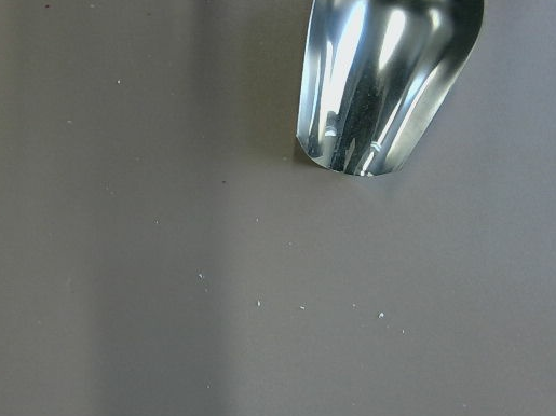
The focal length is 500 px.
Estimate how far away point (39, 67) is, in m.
0.335
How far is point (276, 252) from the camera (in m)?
0.330
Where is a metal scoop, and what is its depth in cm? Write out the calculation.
Location: (388, 64)
Endpoints: (307, 29), (463, 64)
Span in the image = sqrt((463 - 307)^2 + (64 - 29)^2) = 160 px
True span: about 9.3 cm
Depth = focal length * true span / span in the image = 500 * 9.3 / 160 = 29.1 cm
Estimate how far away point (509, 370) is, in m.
0.324
